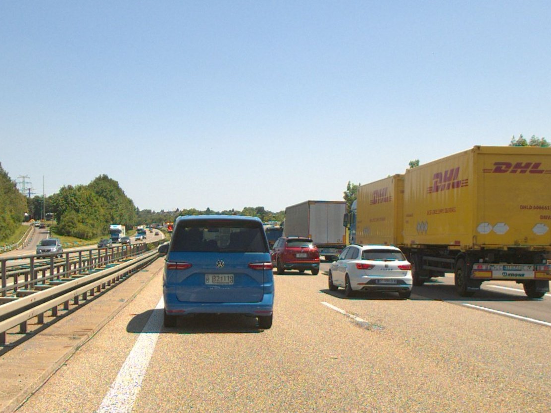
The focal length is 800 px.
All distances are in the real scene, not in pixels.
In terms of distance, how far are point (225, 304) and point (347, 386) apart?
459cm

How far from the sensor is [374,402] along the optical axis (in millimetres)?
7477

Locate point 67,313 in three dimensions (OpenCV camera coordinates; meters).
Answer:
(-3.92, 1.91, 14.77)

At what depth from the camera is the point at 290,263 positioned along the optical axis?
34.9 meters

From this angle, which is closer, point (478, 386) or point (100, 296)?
point (478, 386)

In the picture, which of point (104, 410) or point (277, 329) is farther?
point (277, 329)

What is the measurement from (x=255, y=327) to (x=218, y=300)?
1.16 meters

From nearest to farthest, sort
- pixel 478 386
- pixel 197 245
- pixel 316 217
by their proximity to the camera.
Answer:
pixel 478 386 < pixel 197 245 < pixel 316 217

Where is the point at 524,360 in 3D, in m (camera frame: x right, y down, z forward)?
(3.17, 1.89, 10.45)

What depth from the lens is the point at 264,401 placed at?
24.3 ft

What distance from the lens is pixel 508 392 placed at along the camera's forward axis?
8207 millimetres

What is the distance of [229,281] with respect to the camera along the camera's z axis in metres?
12.7

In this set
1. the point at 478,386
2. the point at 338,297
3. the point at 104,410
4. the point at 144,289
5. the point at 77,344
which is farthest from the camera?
the point at 144,289

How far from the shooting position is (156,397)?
7491 mm

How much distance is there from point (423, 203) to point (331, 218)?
87.0 ft

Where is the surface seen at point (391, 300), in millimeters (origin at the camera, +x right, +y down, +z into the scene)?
(2942, 2295, 20569)

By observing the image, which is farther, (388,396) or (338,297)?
(338,297)

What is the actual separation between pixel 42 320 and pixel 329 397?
6.66 meters

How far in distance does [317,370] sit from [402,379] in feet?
3.28

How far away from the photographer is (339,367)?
31.1ft

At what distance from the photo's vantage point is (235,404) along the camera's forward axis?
23.6ft

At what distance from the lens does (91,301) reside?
17402 mm

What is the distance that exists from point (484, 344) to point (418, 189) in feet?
54.2
